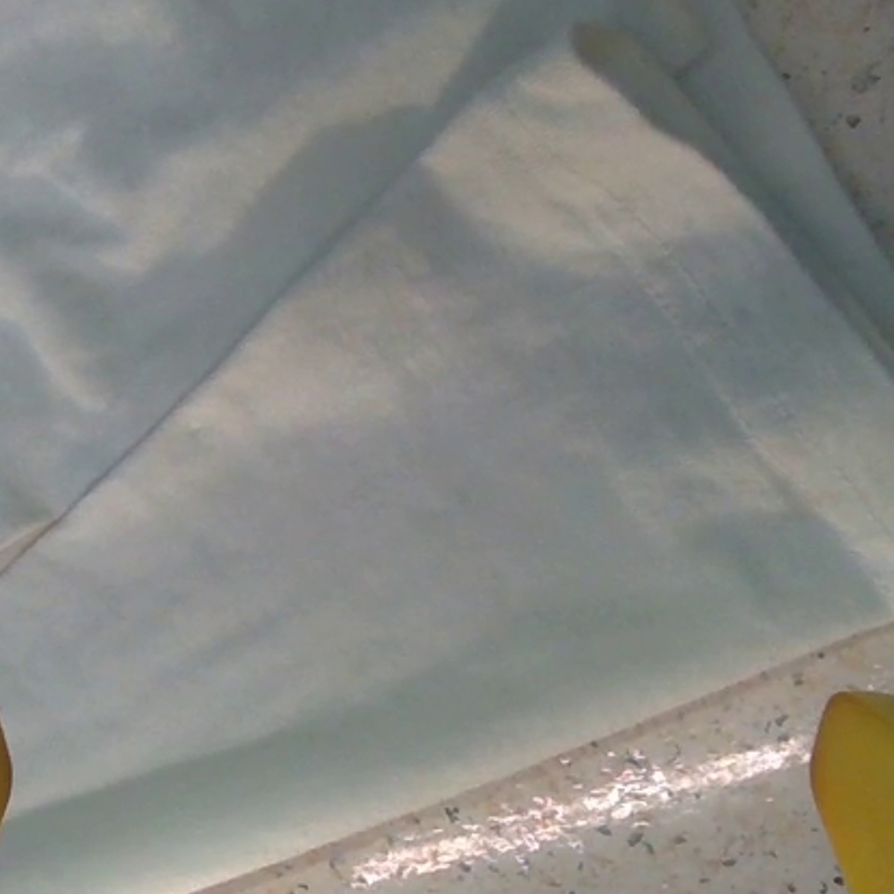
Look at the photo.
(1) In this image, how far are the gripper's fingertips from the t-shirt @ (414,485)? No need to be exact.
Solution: 3 inches
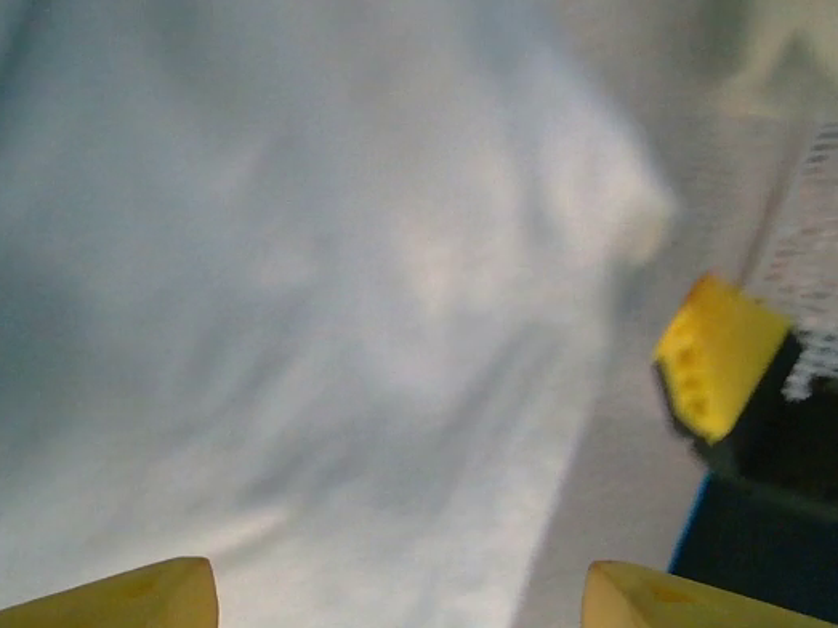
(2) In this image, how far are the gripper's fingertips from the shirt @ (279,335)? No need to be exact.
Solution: 4 inches
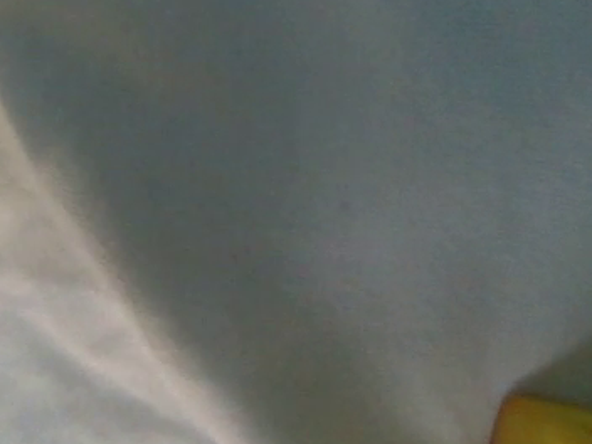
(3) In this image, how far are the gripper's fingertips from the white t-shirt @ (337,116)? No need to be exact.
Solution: 2 inches
